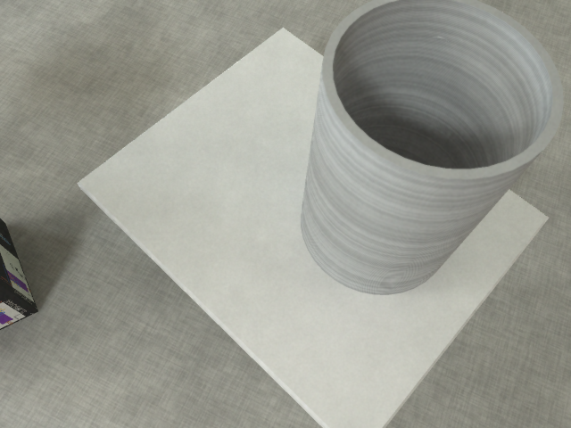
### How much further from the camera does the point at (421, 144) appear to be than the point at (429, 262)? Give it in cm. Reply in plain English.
Around 3.4 centimeters, I think.

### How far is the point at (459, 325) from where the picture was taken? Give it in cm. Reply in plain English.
I'd estimate 21.4 centimeters.

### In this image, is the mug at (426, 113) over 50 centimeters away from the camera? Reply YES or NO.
NO.

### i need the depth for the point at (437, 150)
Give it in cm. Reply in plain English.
21.8 centimeters.

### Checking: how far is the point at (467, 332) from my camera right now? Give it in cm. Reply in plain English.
The depth is 30.4 centimeters.

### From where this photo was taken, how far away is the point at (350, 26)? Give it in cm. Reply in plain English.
Roughly 15.3 centimeters.

